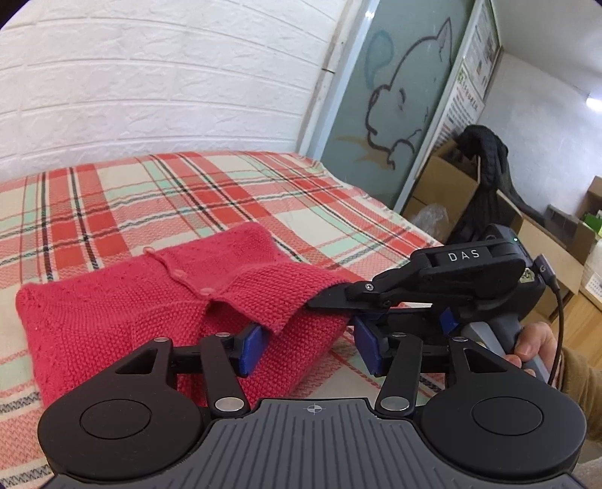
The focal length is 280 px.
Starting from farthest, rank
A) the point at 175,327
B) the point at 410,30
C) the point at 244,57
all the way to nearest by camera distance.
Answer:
the point at 410,30 → the point at 244,57 → the point at 175,327

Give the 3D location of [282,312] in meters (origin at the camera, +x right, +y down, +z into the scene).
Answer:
(-0.015, 0.029, 0.142)

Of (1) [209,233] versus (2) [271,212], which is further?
(2) [271,212]

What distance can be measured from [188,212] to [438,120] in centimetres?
148.1

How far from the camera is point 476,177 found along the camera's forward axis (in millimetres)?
1472

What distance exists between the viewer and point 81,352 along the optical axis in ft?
0.366

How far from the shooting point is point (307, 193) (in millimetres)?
491

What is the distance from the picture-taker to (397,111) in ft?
3.397

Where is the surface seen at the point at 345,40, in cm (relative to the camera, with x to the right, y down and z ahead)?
(9.5, -60.2, 61.6)

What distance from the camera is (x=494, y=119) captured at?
5.984 ft

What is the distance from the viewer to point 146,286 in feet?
0.576

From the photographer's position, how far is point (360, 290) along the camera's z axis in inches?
6.15

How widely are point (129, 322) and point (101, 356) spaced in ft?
0.094

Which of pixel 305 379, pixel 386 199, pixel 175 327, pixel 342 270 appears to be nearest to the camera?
pixel 175 327

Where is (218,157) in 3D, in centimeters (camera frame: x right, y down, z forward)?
(-18.0, -18.9, 49.6)

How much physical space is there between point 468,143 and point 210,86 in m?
1.778

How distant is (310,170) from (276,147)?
18.9cm

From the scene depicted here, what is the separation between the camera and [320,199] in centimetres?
49.0

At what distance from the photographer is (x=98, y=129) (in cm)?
35.3

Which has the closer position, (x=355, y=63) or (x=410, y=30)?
(x=355, y=63)

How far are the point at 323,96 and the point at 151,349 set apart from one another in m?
0.790

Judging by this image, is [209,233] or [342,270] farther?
[342,270]

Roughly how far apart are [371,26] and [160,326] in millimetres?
926
